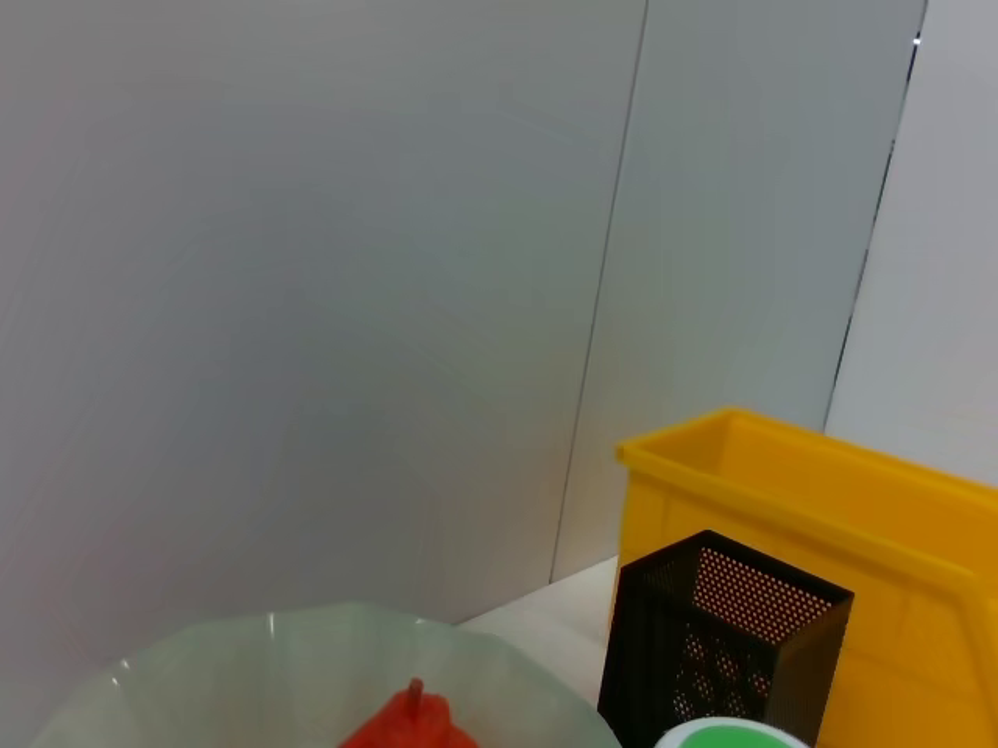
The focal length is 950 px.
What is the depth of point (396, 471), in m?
0.467
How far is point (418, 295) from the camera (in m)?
0.444
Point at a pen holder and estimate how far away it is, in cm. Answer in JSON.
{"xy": [725, 639], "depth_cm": 35.9}
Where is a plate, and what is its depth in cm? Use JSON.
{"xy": [233, 670], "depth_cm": 39.7}
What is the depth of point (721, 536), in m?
0.433
